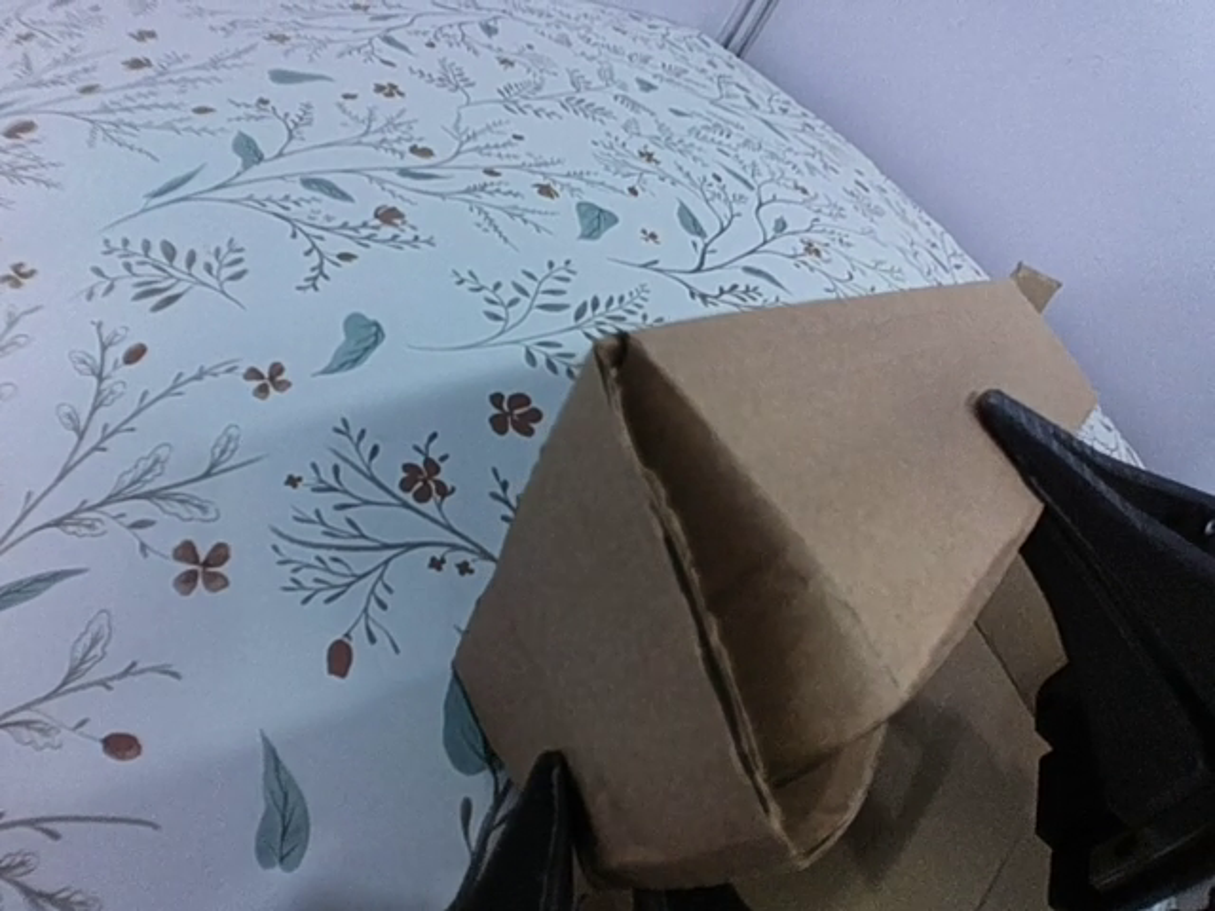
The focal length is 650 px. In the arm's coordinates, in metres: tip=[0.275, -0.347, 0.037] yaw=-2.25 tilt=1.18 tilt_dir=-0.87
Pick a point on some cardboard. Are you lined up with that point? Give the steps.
Cardboard: at (769, 520)
Where the gripper would land if it went straight down: (603, 780)
Offset right in the image ≈ -0.008 m, after correcting for the viewing angle (in raw pixels, the point is right of the landing spot)
Offset up in the image ≈ 0.014 m
Image right, in the arm's axes = (cos(yaw), sin(yaw)) = (cos(-2.25), sin(-2.25)) = (-0.628, -0.778)
Image up, in the arm's axes = (-sin(yaw), cos(yaw)) = (0.778, -0.628)
Move = offset right × image right + offset up × image up = -0.008 × (-0.628, -0.778) + 0.014 × (0.778, -0.628) = (0.016, -0.003) m
New position = tip + move = (0.275, -0.347) + (0.016, -0.003) = (0.291, -0.350) m
Distance to move = √(0.016² + (-0.003)²) = 0.016 m
Lined up (within 0.02 m)? 0.016 < 0.02, so yes
